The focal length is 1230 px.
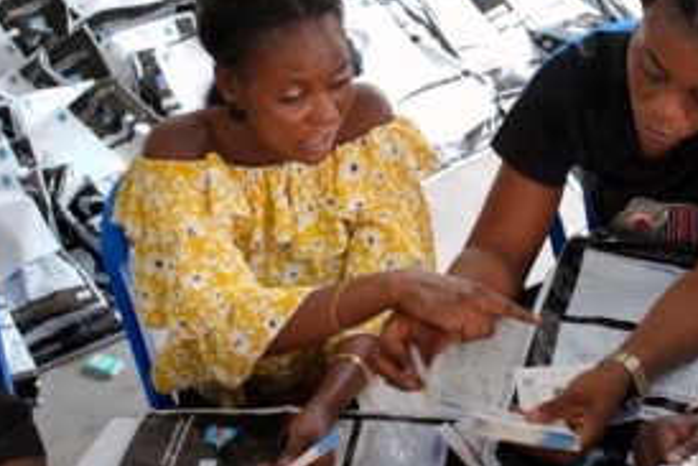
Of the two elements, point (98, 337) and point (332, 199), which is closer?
point (332, 199)

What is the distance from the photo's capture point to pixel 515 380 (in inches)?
58.8

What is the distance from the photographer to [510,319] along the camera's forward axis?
1613 mm

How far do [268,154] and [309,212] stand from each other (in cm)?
10

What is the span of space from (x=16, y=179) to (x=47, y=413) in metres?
0.71

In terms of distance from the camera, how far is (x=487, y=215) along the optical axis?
6.02 ft

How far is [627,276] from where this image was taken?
1.66 meters

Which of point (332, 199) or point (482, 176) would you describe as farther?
point (482, 176)

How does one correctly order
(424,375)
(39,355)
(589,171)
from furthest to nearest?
(39,355) > (589,171) > (424,375)

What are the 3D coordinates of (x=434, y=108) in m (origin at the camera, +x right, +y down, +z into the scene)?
(0.24, -0.35, 3.47)

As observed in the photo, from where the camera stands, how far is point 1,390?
1516mm

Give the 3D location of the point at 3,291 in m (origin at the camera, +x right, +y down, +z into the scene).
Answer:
(-0.78, 0.13, 2.96)

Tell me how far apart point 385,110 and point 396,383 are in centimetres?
49

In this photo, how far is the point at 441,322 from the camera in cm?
161

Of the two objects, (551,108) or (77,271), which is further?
(77,271)

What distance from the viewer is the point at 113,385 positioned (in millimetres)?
2805

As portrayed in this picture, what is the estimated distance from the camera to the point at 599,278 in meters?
1.66

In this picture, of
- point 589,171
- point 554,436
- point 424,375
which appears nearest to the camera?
point 554,436

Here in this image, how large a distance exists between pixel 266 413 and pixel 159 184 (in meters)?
0.42

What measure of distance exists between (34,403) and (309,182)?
3.84 ft

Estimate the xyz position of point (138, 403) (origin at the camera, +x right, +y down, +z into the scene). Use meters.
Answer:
(-0.45, 0.37, 2.76)

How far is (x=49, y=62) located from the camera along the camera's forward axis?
12.1 ft

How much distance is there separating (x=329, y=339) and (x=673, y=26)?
0.66 metres
